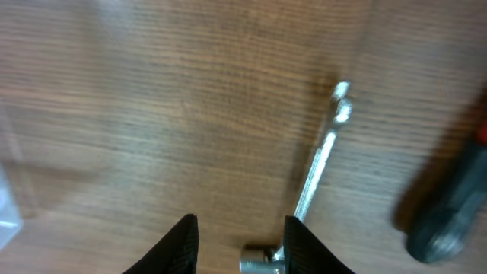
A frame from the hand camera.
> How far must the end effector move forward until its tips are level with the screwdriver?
23 millimetres from the fingertips.
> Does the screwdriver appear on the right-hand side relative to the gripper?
yes
